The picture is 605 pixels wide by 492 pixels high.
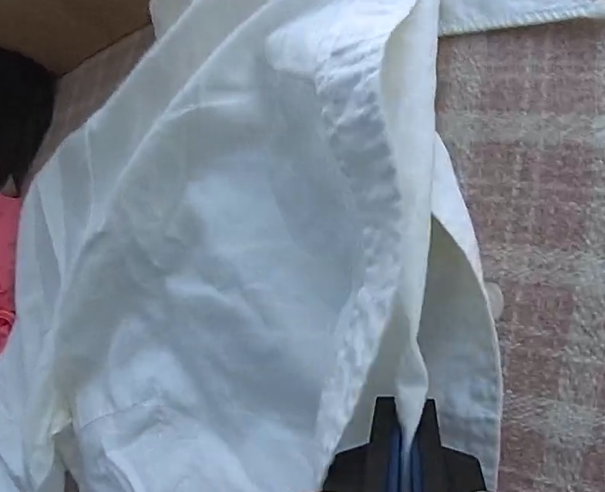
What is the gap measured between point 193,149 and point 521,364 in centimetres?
13.2

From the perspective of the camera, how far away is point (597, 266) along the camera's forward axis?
4.25 inches

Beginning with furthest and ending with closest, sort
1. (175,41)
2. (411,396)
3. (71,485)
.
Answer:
(71,485) → (175,41) → (411,396)

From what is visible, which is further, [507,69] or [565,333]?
[507,69]

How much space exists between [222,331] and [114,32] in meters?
0.261

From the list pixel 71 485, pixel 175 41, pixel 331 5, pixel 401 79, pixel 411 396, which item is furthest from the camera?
pixel 71 485

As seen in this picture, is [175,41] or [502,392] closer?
[502,392]

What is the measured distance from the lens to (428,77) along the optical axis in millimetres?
134

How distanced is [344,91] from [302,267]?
57 millimetres

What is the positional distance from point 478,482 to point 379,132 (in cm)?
8.6

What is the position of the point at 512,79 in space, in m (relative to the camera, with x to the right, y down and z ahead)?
(0.063, -0.054, 0.131)

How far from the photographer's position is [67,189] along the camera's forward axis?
242mm

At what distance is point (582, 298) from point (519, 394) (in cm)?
3.2

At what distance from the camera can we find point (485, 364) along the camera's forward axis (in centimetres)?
11.6

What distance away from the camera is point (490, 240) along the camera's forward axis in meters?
0.129

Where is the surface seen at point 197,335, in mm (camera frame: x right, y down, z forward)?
(-40, 33, 173)

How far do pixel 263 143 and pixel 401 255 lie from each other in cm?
7.1

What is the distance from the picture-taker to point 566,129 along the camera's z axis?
0.118 meters

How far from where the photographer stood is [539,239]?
11.9 cm

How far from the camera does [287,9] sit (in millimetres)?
158

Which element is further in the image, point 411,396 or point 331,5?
point 331,5

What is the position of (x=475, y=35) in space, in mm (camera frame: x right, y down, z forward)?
(55, -73, 141)

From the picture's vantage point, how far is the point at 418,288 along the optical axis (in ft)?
0.366
